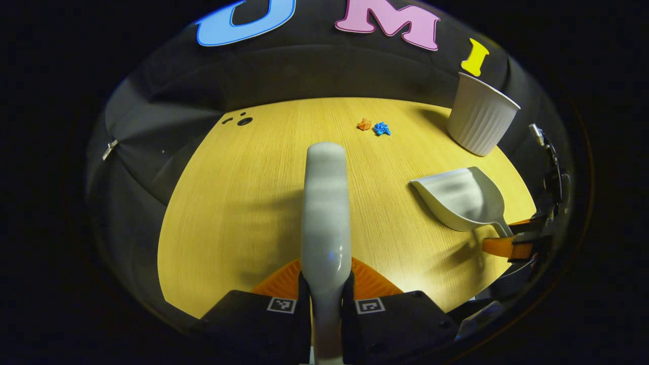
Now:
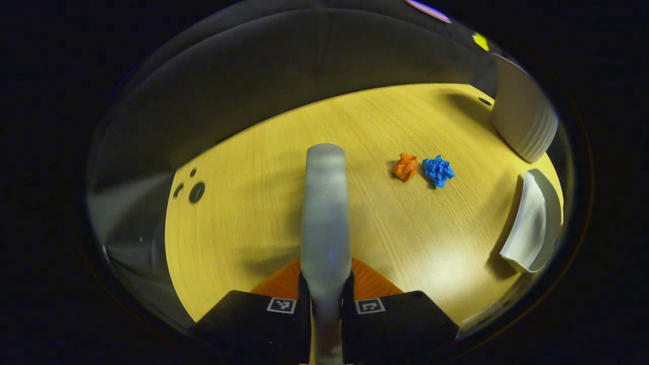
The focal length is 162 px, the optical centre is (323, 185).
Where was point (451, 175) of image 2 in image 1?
[389, 134]
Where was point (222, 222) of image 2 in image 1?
[260, 131]
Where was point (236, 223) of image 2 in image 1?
[269, 132]
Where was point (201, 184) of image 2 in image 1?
[249, 118]
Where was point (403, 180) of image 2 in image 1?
[362, 130]
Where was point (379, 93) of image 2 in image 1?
[371, 100]
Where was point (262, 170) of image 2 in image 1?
[292, 117]
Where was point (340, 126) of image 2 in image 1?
[339, 109]
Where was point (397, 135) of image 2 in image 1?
[366, 117]
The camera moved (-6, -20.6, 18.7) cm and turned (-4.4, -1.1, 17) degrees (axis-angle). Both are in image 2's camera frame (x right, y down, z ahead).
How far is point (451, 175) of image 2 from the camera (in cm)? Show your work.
In image 1: (389, 134)
Lens distortion: too large to triangulate
Estimated depth ≈ 16.7 cm
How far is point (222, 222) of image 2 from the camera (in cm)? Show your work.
In image 1: (260, 131)
Lens distortion: too large to triangulate
Estimated depth ≈ 20.8 cm
